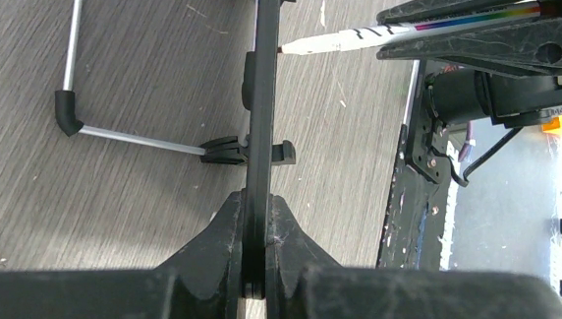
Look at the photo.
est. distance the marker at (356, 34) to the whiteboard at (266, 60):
11 cm
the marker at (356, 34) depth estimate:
21 cm
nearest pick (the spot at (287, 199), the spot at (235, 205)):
The spot at (235, 205)
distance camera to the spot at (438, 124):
52 cm
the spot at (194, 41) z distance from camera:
31 cm
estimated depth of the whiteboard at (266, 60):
11 cm
